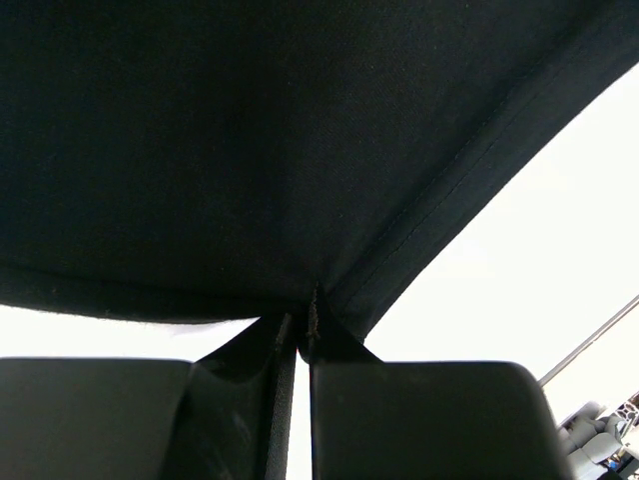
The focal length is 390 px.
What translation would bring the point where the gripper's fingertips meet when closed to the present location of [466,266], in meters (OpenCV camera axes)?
(0.082, -0.005, 0.052)

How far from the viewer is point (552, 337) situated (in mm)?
334

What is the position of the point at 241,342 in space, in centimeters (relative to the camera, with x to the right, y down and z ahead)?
(-1.8, 2.2, 8.8)

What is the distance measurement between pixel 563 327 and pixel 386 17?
328 millimetres

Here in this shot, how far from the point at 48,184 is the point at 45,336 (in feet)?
0.156

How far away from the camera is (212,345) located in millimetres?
144

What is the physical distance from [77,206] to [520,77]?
142 mm

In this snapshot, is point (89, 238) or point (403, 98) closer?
point (89, 238)

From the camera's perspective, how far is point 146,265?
11.1 centimetres

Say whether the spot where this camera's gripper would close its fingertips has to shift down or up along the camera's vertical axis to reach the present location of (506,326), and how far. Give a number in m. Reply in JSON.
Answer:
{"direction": "down", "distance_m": 0.041}

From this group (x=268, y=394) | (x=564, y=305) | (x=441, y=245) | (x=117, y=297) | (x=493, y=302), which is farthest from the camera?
(x=564, y=305)

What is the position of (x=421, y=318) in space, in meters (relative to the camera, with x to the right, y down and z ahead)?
(0.054, 0.040, 0.208)

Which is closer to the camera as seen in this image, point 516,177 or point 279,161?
point 279,161

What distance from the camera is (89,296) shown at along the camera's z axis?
0.342 ft

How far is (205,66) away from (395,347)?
0.556 feet

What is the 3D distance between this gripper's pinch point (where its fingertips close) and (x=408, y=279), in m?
0.044

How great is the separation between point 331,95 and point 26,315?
0.333 feet

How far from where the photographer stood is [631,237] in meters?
0.294

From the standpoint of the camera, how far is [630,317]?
406 millimetres

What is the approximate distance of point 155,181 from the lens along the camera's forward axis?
3.94 inches

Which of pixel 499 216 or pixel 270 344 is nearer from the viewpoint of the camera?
pixel 270 344

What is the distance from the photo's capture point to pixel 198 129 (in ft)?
0.322

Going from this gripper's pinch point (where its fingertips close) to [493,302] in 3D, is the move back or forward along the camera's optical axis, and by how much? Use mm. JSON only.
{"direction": "forward", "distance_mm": 91}

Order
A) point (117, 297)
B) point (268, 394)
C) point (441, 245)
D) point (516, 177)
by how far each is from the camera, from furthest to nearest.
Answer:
point (516, 177) → point (441, 245) → point (117, 297) → point (268, 394)

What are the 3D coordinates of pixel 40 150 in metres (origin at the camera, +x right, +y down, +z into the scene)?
(-0.061, -0.020, 0.084)

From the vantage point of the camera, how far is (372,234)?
0.146m
